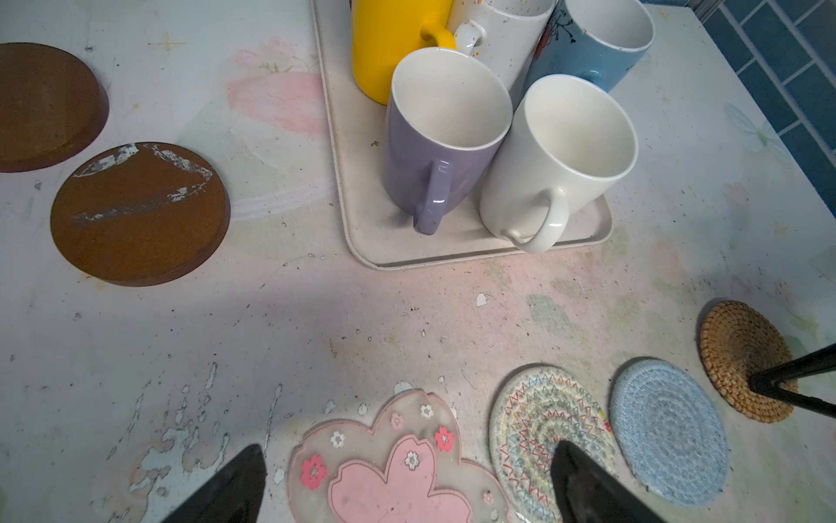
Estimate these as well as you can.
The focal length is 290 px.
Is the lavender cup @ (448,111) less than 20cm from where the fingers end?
Nope

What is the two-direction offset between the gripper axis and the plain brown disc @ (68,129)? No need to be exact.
Left: 26cm, up: 9cm

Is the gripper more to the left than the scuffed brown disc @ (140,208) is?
Nope

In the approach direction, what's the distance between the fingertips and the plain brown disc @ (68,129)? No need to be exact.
19cm

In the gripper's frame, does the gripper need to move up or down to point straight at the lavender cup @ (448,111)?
Up

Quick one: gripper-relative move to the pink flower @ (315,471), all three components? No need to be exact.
Left: 6cm, down: 10cm, forward: 6cm

